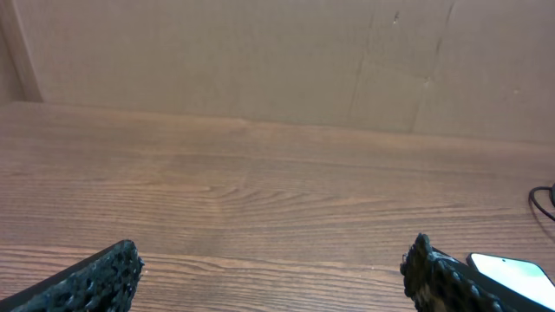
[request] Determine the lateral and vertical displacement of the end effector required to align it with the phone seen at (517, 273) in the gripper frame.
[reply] right: 10 in; down: 7 in
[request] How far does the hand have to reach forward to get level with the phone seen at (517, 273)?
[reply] 6 in
